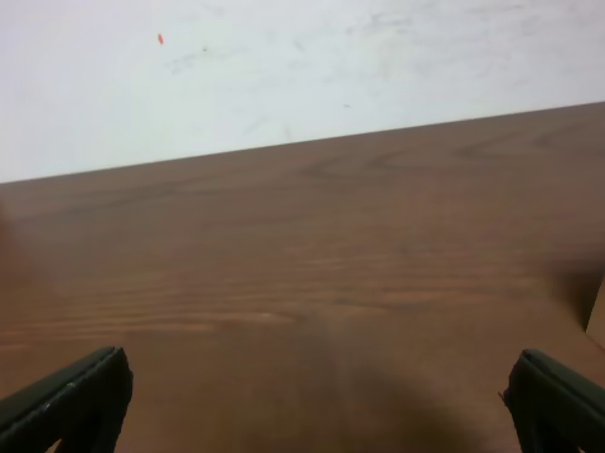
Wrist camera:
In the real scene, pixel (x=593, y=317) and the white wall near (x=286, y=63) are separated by 448 mm, point to point.
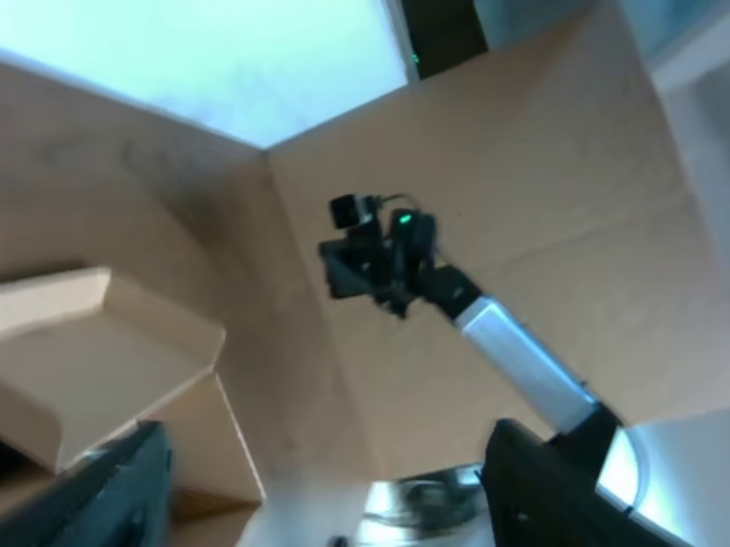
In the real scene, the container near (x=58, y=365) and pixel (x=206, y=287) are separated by 347 mm, point to point.
